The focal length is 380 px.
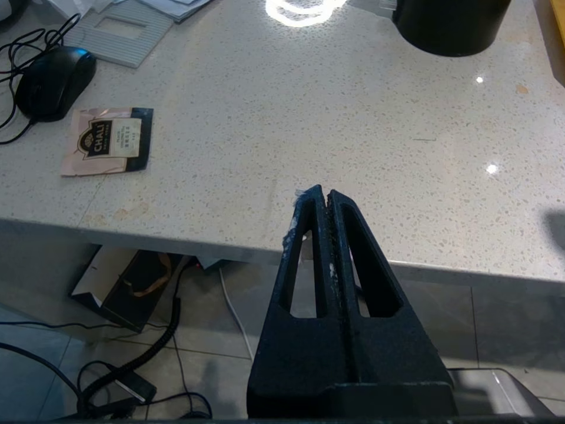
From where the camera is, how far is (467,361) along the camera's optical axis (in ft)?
3.54

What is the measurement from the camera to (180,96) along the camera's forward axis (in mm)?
460

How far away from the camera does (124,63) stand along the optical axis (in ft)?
1.59

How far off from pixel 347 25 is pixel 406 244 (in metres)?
0.33

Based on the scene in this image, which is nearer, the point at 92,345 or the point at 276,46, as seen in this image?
the point at 276,46

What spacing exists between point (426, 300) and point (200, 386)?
0.72 metres

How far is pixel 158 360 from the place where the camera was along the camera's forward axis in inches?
44.02

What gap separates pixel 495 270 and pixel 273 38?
0.39m

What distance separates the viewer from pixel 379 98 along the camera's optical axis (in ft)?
1.49

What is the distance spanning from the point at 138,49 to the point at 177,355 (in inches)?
35.38

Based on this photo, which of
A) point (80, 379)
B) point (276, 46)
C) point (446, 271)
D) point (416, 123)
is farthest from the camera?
point (80, 379)

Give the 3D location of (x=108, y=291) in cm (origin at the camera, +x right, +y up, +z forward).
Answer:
(-43.1, -19.6, 95.6)

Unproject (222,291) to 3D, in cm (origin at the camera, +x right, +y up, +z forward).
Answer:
(-19.2, -25.2, 122.6)

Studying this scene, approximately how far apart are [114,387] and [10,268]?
19.85 inches

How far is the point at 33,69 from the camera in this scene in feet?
1.45

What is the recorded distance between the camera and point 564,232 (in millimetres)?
361

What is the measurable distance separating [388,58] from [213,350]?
0.94 meters

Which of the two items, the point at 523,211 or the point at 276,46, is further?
the point at 276,46

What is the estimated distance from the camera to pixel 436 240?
0.36 meters

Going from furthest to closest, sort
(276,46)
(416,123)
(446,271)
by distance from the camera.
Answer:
1. (276,46)
2. (416,123)
3. (446,271)

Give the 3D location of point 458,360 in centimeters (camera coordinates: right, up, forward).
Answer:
(50.4, -42.5, 108.3)

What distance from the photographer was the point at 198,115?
44.3 centimetres

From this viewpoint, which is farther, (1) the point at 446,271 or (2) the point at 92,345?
(2) the point at 92,345
